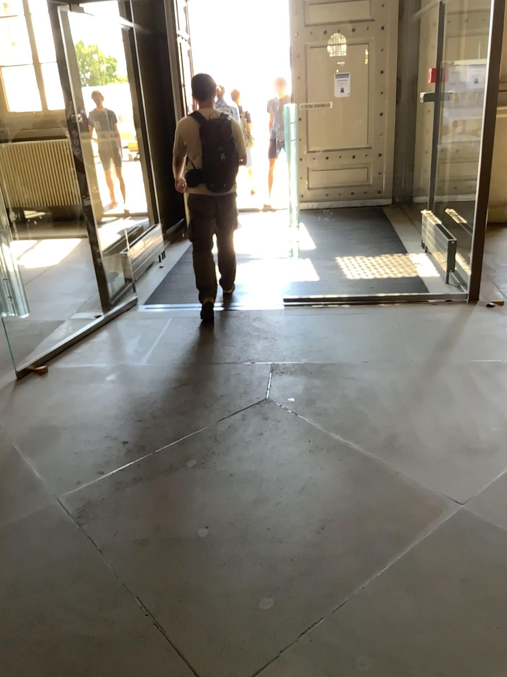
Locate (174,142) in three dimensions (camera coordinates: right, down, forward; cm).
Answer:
(-61, -148, 443)

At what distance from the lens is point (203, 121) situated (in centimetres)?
416

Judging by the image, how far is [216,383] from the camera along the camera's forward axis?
136 inches

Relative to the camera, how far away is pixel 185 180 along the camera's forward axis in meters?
4.41

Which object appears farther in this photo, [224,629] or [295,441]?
[295,441]

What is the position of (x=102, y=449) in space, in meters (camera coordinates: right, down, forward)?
(-0.76, 0.60, 2.87)

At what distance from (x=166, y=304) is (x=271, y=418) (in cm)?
209

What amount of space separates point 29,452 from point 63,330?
5.23 feet

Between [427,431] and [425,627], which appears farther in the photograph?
[427,431]

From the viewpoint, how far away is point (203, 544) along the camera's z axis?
2229mm

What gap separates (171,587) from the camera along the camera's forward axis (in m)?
2.04

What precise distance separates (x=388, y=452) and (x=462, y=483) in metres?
0.37

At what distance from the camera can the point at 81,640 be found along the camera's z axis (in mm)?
1872

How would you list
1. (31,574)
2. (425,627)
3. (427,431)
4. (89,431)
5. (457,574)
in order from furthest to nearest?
(89,431) → (427,431) → (31,574) → (457,574) → (425,627)

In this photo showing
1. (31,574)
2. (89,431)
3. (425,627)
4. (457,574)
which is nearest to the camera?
(425,627)

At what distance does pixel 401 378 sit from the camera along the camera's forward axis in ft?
11.0

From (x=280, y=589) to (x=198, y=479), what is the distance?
0.74 metres

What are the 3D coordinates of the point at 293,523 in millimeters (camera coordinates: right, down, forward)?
(166, 784, 2305)

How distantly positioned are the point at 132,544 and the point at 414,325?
8.62 feet

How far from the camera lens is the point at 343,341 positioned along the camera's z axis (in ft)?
12.8

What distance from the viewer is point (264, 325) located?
13.9 feet

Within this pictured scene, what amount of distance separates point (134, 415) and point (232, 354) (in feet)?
2.92
